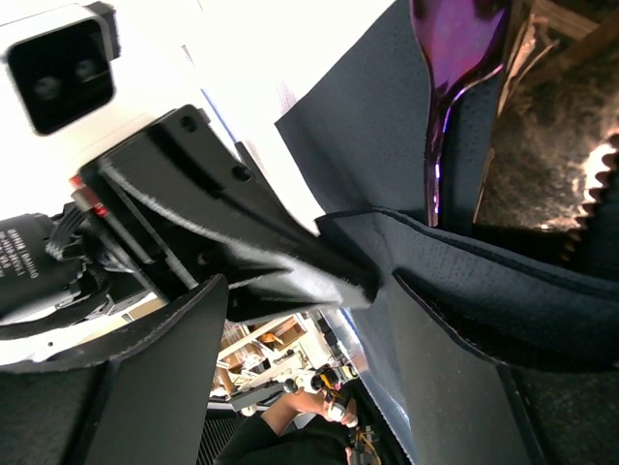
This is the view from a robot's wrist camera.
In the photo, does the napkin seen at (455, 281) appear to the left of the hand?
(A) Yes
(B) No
(B) No
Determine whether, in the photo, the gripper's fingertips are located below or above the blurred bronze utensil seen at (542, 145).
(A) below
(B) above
(A) below
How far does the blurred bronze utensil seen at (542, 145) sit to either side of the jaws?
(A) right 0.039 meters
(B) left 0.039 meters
(A) right 0.039 meters
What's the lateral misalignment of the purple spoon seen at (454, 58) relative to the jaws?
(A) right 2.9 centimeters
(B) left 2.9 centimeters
(A) right 2.9 centimeters
